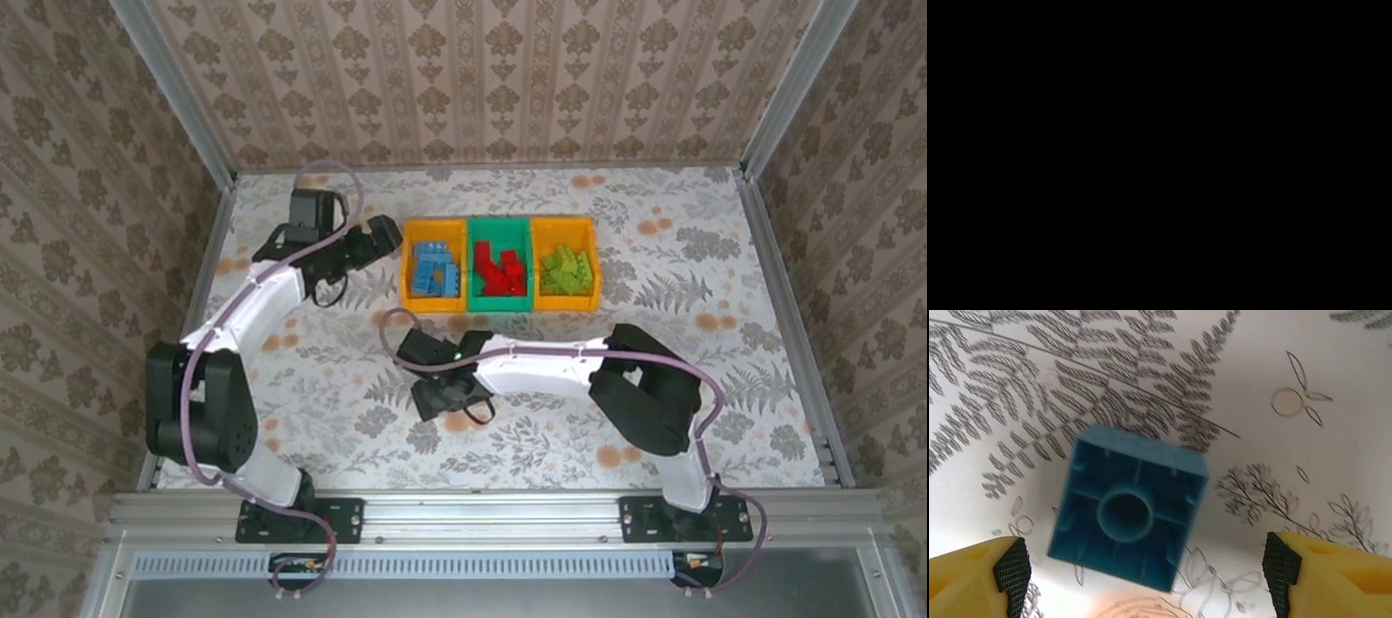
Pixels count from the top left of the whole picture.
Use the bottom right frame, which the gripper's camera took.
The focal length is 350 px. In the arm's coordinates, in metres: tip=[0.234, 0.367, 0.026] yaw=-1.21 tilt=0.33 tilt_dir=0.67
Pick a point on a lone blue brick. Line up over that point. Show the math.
Lone blue brick: at (1129, 510)
Spot straight below the gripper: (1146, 550)
Gap right in the image ~ -0.004 m
Gap up in the image ~ 0.012 m
Image right, in the arm's axes = (cos(yaw), sin(yaw)) = (cos(-1.21), sin(-1.21)) = (0.353, -0.936)
Image up, in the arm's axes = (-sin(yaw), cos(yaw)) = (0.936, 0.353)
Move = gap right * image right + gap up * image up = -0.004 * (0.353, -0.936) + 0.012 * (0.936, 0.353) = (0.010, 0.008) m
Goal = tip + move = (0.234, 0.367) + (0.010, 0.008) = (0.244, 0.375) m
Length of the move = sqrt(0.010**2 + 0.008**2) = 0.013 m
Already lined up (within 0.02 m)? 0.013 < 0.02, so yes
